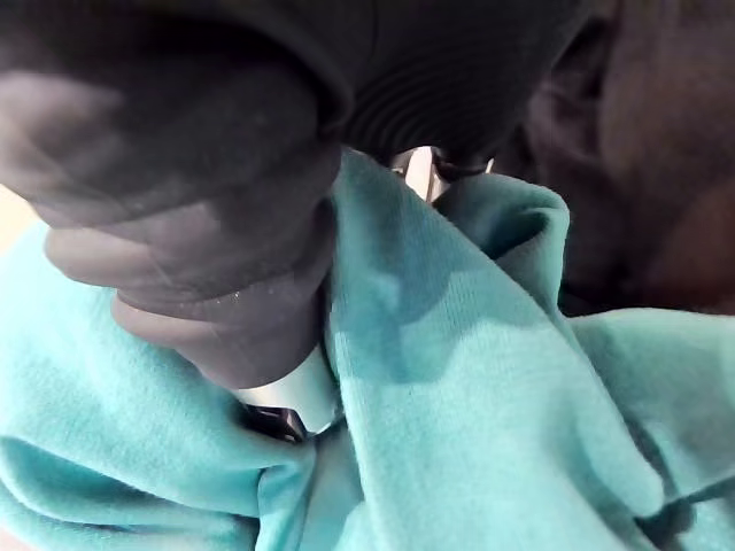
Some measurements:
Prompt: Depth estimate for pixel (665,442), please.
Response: 7.4 cm.

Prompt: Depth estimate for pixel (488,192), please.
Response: 8.8 cm.

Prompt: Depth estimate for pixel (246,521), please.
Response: 8.9 cm.

